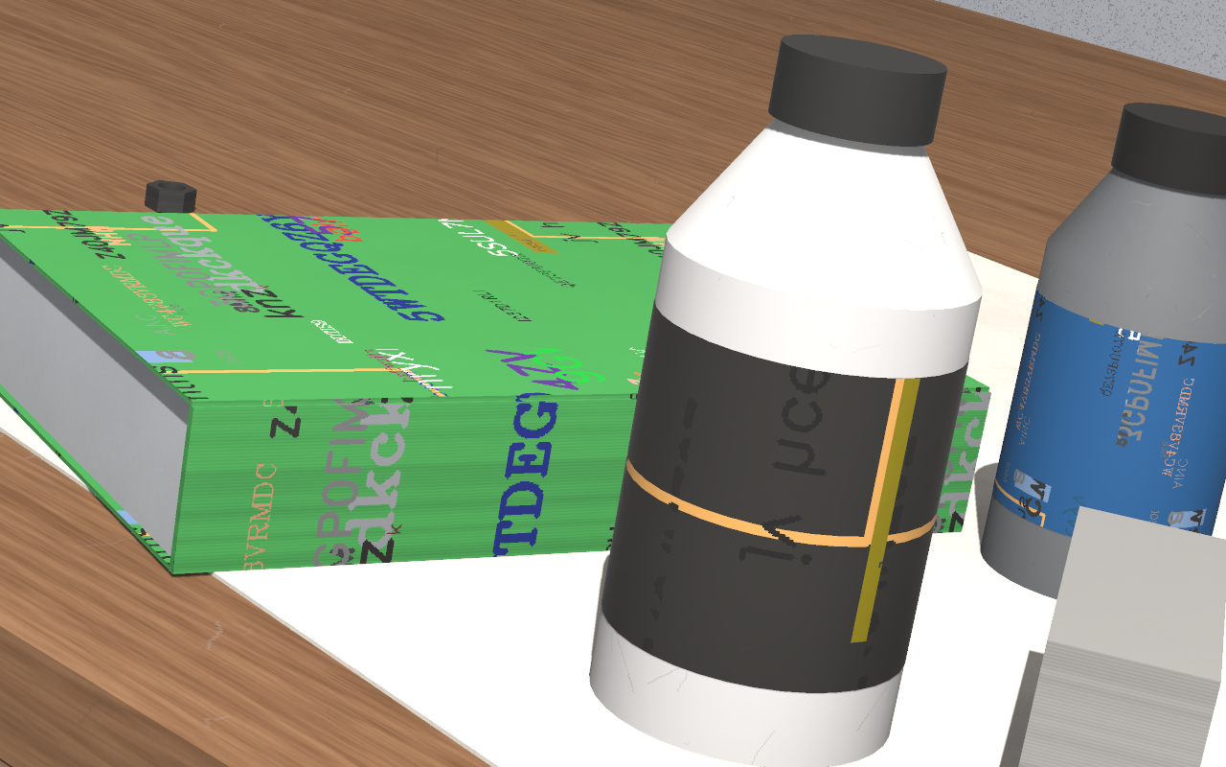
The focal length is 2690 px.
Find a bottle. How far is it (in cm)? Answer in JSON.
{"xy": [793, 426], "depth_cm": 46.8}
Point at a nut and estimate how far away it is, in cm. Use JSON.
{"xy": [170, 197], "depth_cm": 79.4}
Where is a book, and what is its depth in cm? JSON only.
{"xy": [345, 381], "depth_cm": 54.6}
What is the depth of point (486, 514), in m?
0.561
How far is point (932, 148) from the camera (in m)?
1.099
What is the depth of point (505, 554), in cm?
56.7
